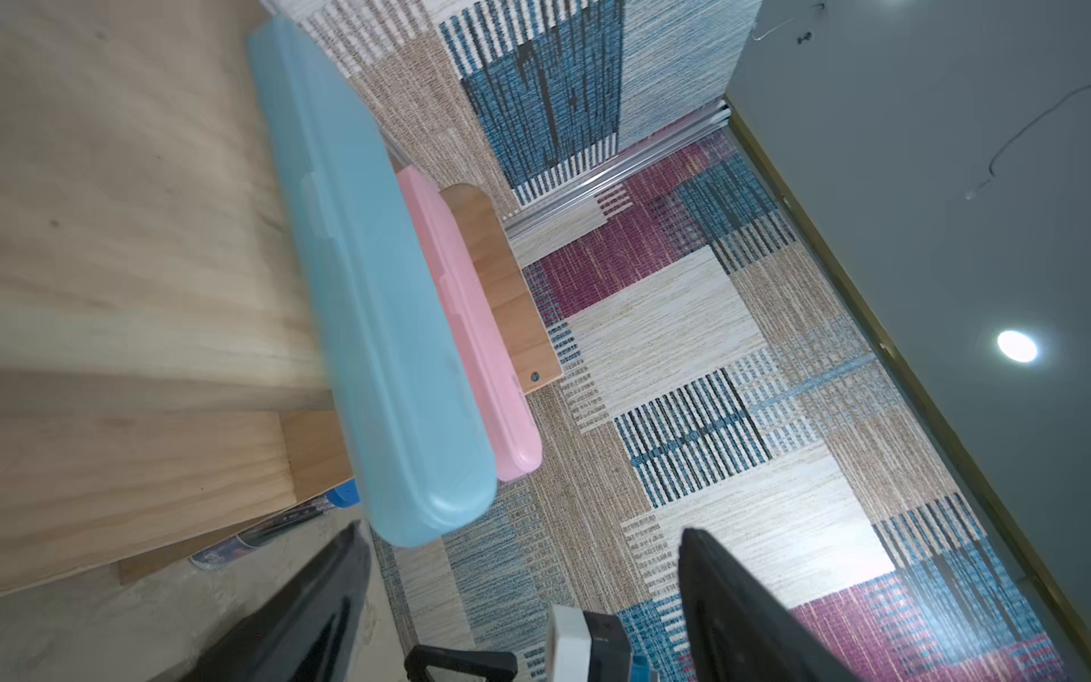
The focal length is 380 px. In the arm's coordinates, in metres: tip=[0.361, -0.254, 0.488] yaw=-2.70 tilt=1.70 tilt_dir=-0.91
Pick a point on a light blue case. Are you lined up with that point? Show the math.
Light blue case: at (403, 396)
Spot straight below the gripper: (387, 620)
Error right in the image ≈ -0.041 m (measured in the arm's xy plane; from this camera angle, the point appears right of the landing spot)
Error up in the image ≈ 0.030 m
Image right, in the arm's axes = (cos(yaw), sin(yaw)) = (cos(-2.70), sin(-2.70)) = (-0.904, -0.427)
Image up, in the arm's axes = (-sin(yaw), cos(yaw)) = (0.427, -0.904)
Move = error right * image right + error up * image up = -0.041 * (-0.904, -0.427) + 0.030 * (0.427, -0.904) = (0.050, -0.010) m
Goal = tip + move = (0.361, -0.254) + (0.050, -0.010) = (0.411, -0.264) m
Length of the move = sqrt(0.050^2 + (-0.010)^2) = 0.051 m
Lined up (within 0.02 m)? 0.051 >= 0.02, so no
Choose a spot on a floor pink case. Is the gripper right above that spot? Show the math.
Floor pink case: at (479, 342)
Spot straight below the gripper: (387, 620)
Error right in the image ≈ -0.027 m (measured in the arm's xy plane; from this camera angle, the point appears right of the landing spot)
Error up in the image ≈ 0.143 m
Image right, in the arm's axes = (cos(yaw), sin(yaw)) = (cos(-2.70), sin(-2.70)) = (-0.904, -0.427)
Image up, in the arm's axes = (-sin(yaw), cos(yaw)) = (0.427, -0.904)
Move = error right * image right + error up * image up = -0.027 * (-0.904, -0.427) + 0.143 * (0.427, -0.904) = (0.085, -0.118) m
Goal = tip + move = (0.361, -0.254) + (0.085, -0.118) = (0.446, -0.372) m
Length of the move = sqrt(0.085^2 + (-0.118)^2) = 0.145 m
Lined up (within 0.02 m)? 0.145 >= 0.02, so no
